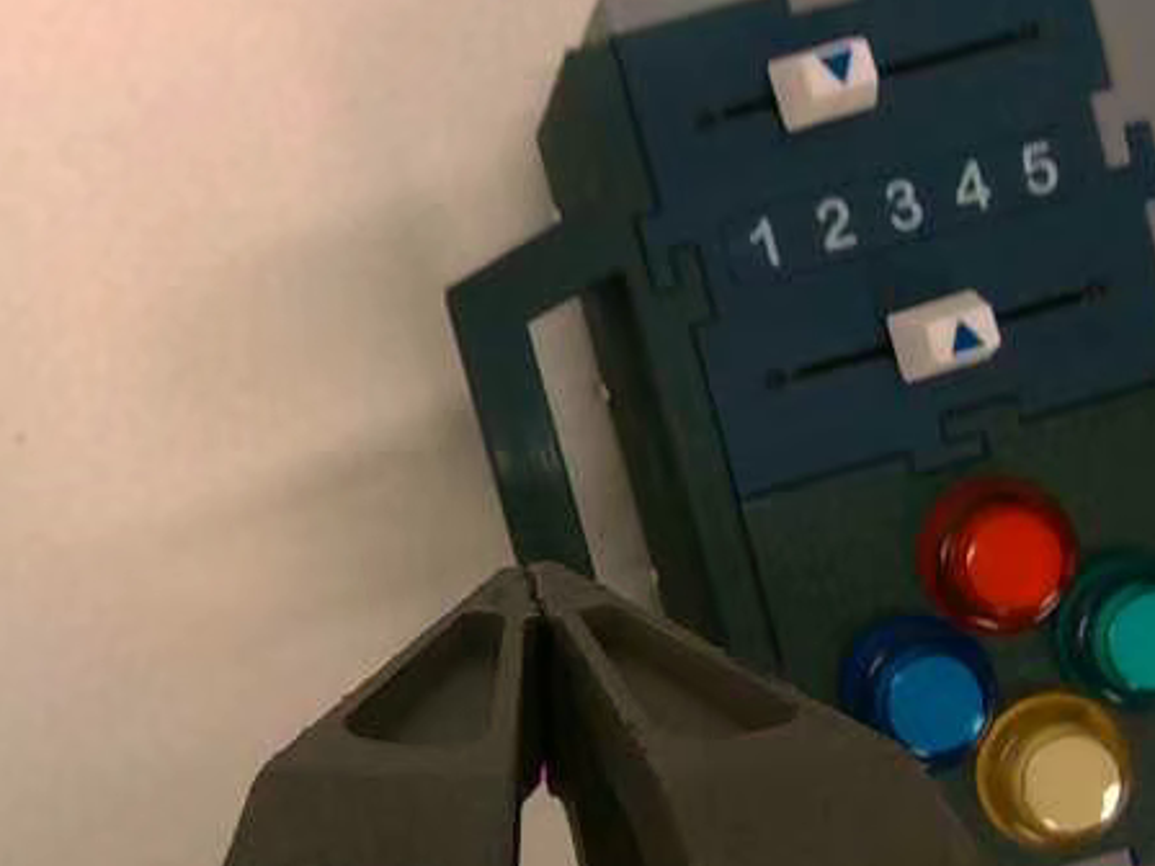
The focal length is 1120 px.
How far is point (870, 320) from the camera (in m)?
0.233
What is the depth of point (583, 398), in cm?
29.1
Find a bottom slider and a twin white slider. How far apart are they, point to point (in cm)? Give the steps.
Bottom slider: pixel (950, 341), depth ~ 21.9 cm
Twin white slider: pixel (834, 76), depth ~ 21.7 cm
Offset across the image ~ 5.7 cm
Depth offset = 21.9 - 21.7 = 0.2 cm
Total distance = sqrt(offset across the image**2 + depth offset**2) = sqrt(5.7**2 + 0.2**2) = 5.7 cm
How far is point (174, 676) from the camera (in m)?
0.322
